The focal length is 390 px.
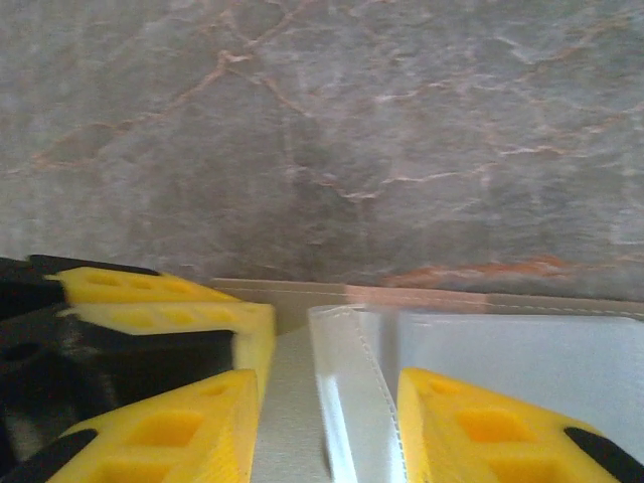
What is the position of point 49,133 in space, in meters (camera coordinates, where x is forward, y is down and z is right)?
(0.196, -0.053, -0.139)

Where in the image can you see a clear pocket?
[347,342]

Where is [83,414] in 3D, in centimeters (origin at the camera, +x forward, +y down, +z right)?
(7.8, 3.5, -4.8)

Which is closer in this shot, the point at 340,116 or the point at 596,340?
the point at 596,340

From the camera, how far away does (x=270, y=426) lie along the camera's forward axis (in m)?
0.144

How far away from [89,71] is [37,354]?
157 millimetres

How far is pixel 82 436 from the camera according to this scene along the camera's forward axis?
0.063m

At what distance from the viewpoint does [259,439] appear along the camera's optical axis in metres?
0.146

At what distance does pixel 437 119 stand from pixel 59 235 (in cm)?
18.7

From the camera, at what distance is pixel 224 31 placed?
5.83 inches

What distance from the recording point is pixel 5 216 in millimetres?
215

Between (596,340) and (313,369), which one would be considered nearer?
(596,340)

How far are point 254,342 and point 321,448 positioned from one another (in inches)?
2.16

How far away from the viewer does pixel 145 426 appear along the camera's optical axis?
6.9cm

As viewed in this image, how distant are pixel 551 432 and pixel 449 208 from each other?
0.218 feet

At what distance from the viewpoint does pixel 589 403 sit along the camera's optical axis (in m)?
0.098

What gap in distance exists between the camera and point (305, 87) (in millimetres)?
134

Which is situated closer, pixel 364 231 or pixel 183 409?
pixel 183 409
